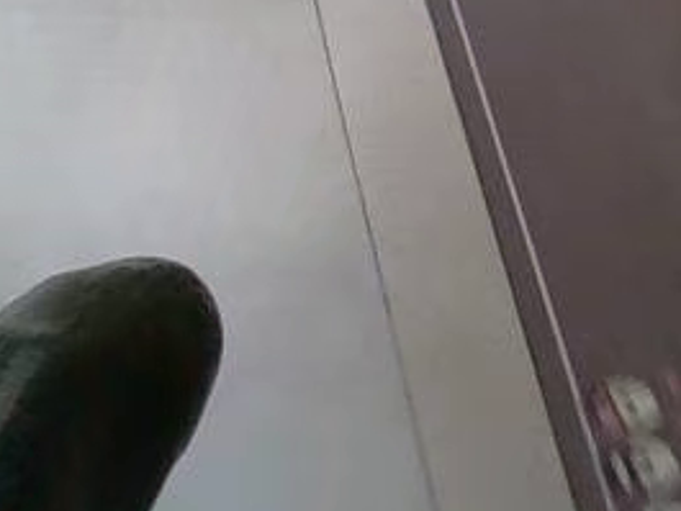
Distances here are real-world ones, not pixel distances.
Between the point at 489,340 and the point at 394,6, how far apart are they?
1.078ft

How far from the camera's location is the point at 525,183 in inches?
35.18

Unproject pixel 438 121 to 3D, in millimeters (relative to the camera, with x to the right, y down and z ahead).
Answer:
(86, -117, 903)

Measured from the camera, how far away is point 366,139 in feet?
2.883

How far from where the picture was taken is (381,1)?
94.8 centimetres

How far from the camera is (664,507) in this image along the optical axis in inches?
31.46

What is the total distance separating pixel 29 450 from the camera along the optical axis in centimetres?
7.0

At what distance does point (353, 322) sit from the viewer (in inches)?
32.02

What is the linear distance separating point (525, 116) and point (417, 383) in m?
0.276

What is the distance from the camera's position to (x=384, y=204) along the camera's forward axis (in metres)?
0.858

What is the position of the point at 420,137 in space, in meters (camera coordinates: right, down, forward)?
(0.070, -0.102, 0.893)

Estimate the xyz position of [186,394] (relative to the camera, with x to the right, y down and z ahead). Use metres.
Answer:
(-0.015, 0.014, 0.105)

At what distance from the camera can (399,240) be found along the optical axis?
33.41 inches

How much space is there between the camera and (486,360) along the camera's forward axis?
0.823m
